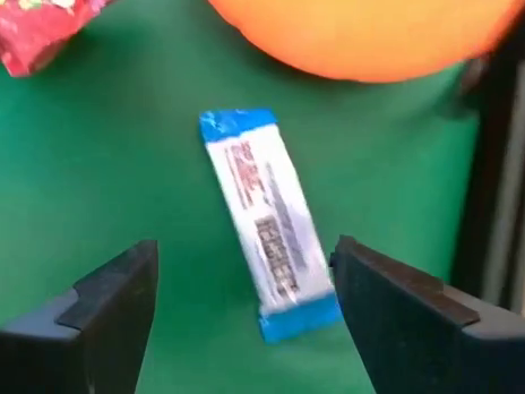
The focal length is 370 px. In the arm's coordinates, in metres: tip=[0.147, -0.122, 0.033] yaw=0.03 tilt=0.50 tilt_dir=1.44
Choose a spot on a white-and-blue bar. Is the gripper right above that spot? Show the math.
White-and-blue bar: pixel (270, 223)
Going straight down, the gripper lands at: (230, 249)
Offset right in the picture ≈ 0.015 m
Offset up in the picture ≈ 0.011 m
Picture right, in the arm's axes = (cos(yaw), sin(yaw)) = (cos(0.03), sin(0.03)) = (1.000, 0.030)
Picture up, in the arm's axes = (-sin(yaw), cos(yaw)) = (-0.030, 1.000)
Move = offset right · picture right + offset up · picture up = 0.015 · (1.000, 0.030) + 0.011 · (-0.030, 1.000) = (0.015, 0.011) m
Target = tip + move = (0.147, -0.122) + (0.015, 0.011) = (0.162, -0.111) m
Length of the move = √(0.015² + 0.011²) = 0.019 m
Lined up (within 0.02 m)? 0.019 < 0.02, so yes
